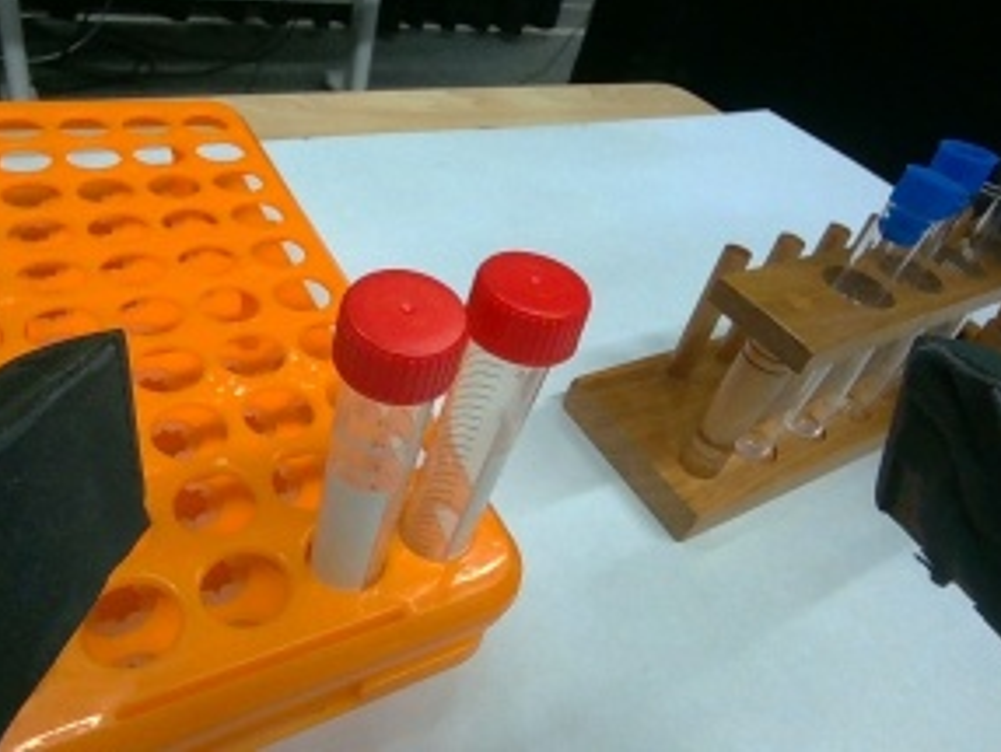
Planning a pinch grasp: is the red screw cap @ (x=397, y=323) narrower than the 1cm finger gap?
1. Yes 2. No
2
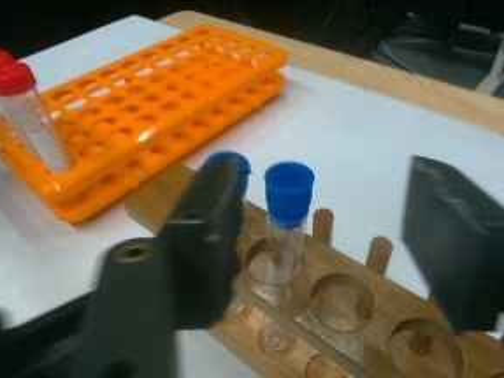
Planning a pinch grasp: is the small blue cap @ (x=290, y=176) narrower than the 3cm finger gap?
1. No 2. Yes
2
